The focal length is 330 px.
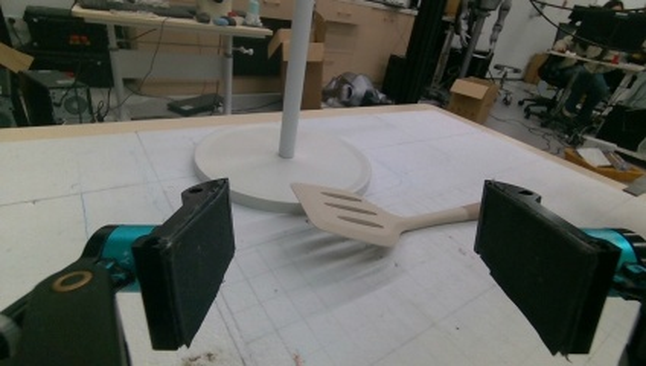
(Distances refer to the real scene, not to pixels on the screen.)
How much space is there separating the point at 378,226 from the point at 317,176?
111 mm

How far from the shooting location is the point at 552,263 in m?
0.069

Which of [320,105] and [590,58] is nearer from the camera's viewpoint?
[320,105]

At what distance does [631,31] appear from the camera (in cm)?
286.3

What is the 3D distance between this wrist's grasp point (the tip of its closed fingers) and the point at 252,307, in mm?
142

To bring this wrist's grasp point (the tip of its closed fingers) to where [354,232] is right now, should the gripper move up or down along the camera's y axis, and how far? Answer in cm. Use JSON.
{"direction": "down", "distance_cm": 3.0}

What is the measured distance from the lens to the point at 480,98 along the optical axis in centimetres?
271.2

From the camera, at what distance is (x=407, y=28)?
3320mm

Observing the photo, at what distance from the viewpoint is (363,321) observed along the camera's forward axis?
223mm

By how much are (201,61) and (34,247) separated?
1.913 meters

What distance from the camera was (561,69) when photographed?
3414 millimetres

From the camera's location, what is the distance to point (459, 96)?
2.846 metres

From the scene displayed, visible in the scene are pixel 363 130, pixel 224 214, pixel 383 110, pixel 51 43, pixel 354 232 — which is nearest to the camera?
pixel 224 214

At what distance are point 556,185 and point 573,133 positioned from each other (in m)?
3.307

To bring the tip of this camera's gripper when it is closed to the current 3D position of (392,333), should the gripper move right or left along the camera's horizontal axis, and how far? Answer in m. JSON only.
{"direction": "right", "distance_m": 0.036}

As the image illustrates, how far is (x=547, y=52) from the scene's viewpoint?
3294mm

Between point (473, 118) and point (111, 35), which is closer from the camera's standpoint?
point (111, 35)

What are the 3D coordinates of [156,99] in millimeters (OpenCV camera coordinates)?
(-1199, -596, 2360)

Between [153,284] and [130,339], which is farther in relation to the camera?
[130,339]

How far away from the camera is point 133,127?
43.2 centimetres

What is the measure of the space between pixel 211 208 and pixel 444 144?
0.526 meters

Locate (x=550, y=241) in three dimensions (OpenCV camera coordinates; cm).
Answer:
(4.9, 1.3, 7.0)

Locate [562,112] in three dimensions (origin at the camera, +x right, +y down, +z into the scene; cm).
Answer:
(245.5, -72.7, 336.0)

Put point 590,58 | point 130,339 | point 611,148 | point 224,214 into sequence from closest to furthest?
point 224,214
point 130,339
point 611,148
point 590,58

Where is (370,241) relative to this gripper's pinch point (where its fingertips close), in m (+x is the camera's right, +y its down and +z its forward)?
(0.027, 0.037, 0.140)

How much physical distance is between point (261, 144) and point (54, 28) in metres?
2.488

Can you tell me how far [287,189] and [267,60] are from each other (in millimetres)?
2521
